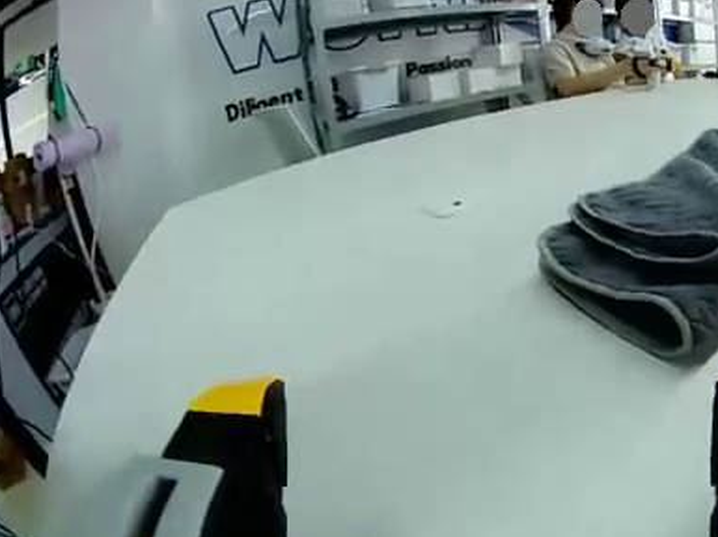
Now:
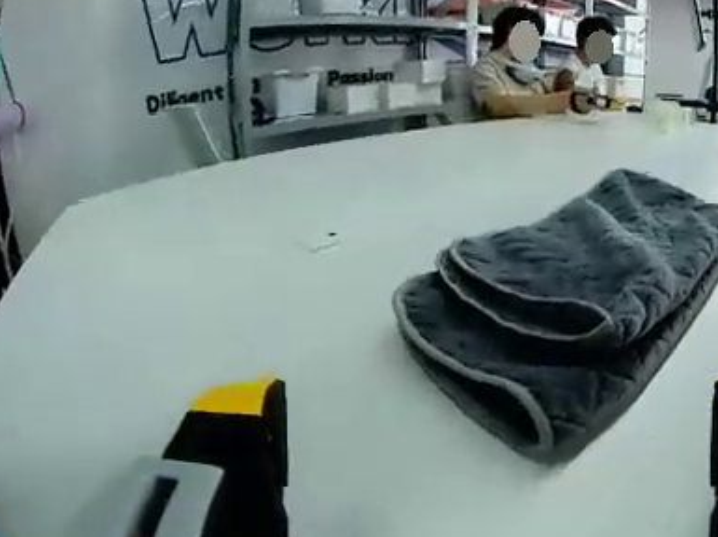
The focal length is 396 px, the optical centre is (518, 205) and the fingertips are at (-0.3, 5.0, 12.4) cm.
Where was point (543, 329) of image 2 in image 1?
[672, 256]
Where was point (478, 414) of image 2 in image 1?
[622, 331]
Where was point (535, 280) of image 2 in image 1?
[657, 222]
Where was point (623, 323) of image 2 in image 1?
out of view
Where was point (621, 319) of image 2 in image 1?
out of view
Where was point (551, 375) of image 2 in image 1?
[684, 290]
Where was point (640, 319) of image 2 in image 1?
out of view
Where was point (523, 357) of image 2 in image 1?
[657, 280]
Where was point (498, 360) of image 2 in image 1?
[638, 285]
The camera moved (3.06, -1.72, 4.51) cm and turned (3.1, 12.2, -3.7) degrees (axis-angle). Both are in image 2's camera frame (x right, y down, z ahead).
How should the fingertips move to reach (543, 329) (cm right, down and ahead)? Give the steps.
Same point in image 1: (672, 256)
Lens distortion: small
Without the rotation = (672, 256) rotated by (-3.1, -12.2, 3.7) degrees = (578, 281)
Disparity in y = 281 − 329 = -48 px
Pixels from centre = 281 − 205 = 76 px
Depth = (focal length × move down − pixels from centre × move ahead) ÷ disparity = (396 × (-1.72) − 76 × 4.51) ÷ (-48) = (-681.12 − 342.76) ÷ (-48) = -1023.88 ÷ (-48) = 21.3 cm
Right of the camera ≈ 1.4 cm
Down from the camera ≈ 6.9 cm
From the fingertips = (right, down, depth) − fingertips = (1.4, 6.9, 21.3) − (-0.3, 5.0, 12.4) = (1.7, 1.9, 8.9) cm
Would the fingertips close on that exact spot? no
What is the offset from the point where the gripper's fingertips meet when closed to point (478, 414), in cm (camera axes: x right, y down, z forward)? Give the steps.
Same point in image 1: (622, 331)
Lens distortion: too large to triangulate
Depth by eye ≈ 18.4 cm
Right of the camera ≈ -2.1 cm
Down from the camera ≈ 10.9 cm
From the fingertips = (right, down, depth) − fingertips = (-2.1, 10.9, 18.4) − (-0.3, 5.0, 12.4) = (-1.8, 5.9, 6.0) cm
Would the fingertips close on that exact spot? no
